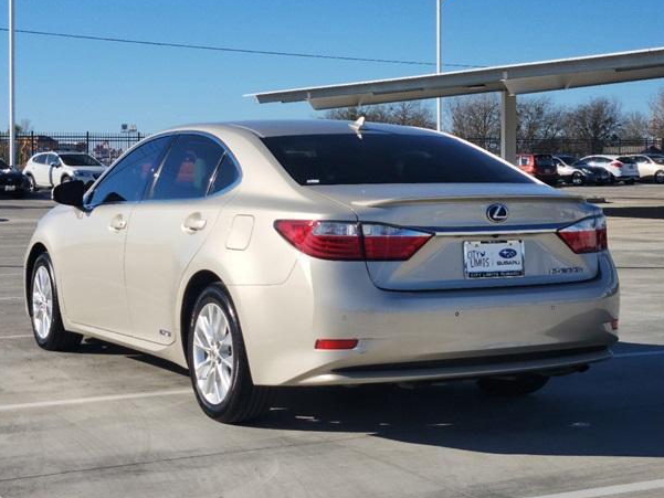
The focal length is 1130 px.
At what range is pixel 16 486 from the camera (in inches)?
190

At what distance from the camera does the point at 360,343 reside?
17.2ft

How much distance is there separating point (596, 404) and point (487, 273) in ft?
4.84

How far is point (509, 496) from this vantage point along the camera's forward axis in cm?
469

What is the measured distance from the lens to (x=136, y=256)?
6.73m

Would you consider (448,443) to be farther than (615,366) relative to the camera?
No

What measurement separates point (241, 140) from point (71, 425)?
181 centimetres

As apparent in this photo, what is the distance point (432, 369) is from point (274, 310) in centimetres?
81

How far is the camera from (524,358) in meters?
5.62

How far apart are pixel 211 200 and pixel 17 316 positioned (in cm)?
447

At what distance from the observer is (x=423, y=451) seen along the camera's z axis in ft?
17.8

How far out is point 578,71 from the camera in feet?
95.5

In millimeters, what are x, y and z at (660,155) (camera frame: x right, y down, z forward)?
(18879, -5403, 64984)

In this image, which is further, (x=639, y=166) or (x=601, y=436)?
(x=639, y=166)

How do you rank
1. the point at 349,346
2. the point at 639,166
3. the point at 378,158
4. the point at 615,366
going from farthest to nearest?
the point at 639,166 → the point at 615,366 → the point at 378,158 → the point at 349,346

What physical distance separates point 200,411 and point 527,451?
1.86m

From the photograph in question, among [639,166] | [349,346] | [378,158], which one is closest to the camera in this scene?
[349,346]

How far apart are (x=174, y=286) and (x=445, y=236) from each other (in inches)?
66.8

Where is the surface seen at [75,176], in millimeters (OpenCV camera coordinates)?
(-8942, -2544, 39371)

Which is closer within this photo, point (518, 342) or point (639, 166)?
point (518, 342)

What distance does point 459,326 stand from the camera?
5.34 meters

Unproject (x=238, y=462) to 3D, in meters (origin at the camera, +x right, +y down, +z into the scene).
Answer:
(-0.43, 0.98, 5.19)

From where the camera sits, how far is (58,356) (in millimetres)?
8018
